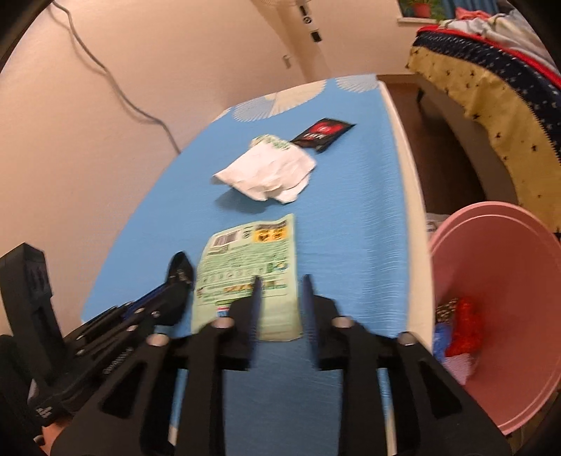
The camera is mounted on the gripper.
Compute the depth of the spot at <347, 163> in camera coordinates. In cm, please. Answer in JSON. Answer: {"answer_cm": 23.2}
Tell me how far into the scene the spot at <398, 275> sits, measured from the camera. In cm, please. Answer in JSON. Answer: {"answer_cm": 13.1}
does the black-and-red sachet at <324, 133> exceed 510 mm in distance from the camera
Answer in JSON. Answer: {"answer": false}
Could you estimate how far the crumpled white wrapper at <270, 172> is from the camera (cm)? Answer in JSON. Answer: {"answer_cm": 22.4}
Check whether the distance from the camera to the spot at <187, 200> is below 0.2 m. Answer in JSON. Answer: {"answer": false}
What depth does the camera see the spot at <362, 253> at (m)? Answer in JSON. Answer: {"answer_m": 0.159}
